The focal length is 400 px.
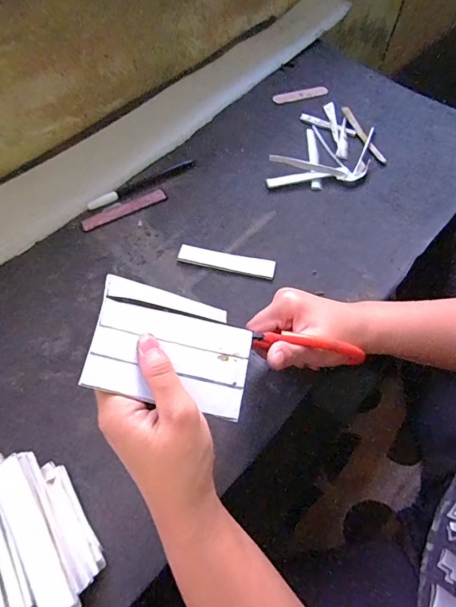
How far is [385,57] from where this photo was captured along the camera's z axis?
3.597ft

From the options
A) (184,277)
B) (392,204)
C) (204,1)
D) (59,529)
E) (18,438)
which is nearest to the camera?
(59,529)

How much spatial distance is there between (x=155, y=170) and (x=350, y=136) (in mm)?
268

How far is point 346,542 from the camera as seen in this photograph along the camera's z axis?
48.7 cm

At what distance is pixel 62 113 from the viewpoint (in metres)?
0.499

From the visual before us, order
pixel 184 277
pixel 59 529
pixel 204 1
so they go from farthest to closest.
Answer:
pixel 204 1, pixel 184 277, pixel 59 529

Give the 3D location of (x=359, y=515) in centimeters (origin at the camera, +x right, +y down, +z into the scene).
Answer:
(15.6, 24.6, 50.2)

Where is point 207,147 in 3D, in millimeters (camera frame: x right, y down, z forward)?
(-27, -211, 516)

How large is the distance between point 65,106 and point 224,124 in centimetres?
20.9

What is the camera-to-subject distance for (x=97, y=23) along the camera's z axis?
454 mm

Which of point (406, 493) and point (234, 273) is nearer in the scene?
point (234, 273)

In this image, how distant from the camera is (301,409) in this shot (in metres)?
0.571

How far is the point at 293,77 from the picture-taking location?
22.68 inches

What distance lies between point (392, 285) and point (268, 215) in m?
0.161

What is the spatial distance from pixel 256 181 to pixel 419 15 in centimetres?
81.3

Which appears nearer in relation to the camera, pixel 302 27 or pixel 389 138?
pixel 389 138

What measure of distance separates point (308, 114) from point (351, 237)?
0.702 feet

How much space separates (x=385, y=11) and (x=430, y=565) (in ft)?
3.791

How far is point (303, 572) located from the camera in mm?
470

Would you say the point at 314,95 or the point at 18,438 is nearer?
the point at 18,438

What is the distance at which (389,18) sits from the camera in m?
0.960

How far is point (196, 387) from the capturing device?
0.279 metres

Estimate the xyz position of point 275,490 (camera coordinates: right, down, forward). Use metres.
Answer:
(0.060, 0.229, 0.526)
